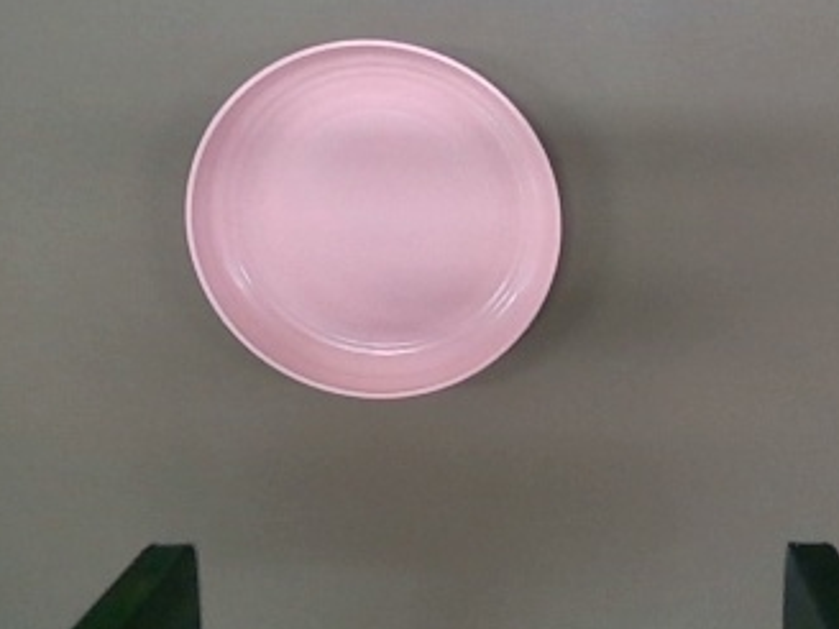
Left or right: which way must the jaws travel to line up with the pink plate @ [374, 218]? Left!
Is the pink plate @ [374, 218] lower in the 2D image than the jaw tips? No.
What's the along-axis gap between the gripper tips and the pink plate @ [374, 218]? Still 38.7 centimetres.
